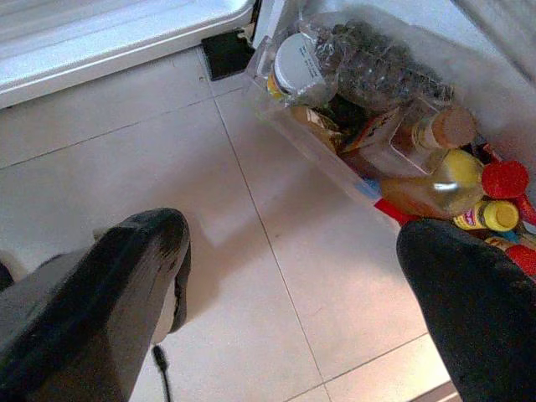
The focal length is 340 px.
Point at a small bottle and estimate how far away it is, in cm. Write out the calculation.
Pixel: (496, 215)
Opposite edges: (486, 201), (486, 228)
Size in the image = 228 − 201 = 27 px
True size ≈ 3.0 cm
Depth = focal length × true size ÷ size in the image = 340 × 3.0 ÷ 27 = 37.8 cm
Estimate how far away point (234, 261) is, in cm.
63.4
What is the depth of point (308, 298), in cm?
64.3
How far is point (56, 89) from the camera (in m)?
0.59
